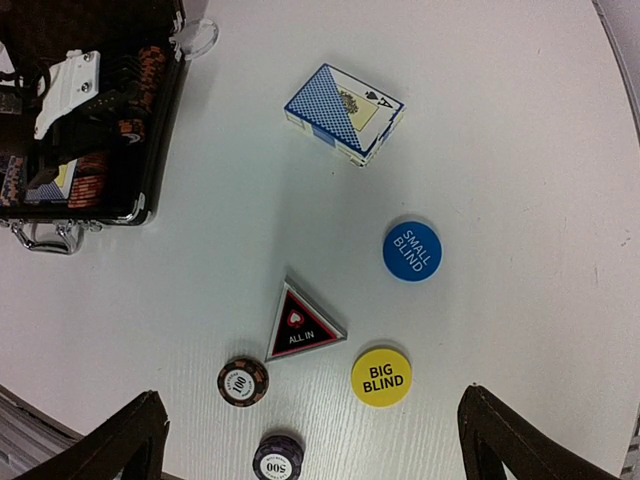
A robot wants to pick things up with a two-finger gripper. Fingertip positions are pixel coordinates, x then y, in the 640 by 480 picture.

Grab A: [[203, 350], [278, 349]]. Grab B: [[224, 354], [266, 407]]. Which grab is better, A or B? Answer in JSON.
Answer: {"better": "B", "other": "slips"}

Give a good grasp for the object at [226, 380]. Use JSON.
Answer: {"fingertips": [[224, 352], [265, 410]]}

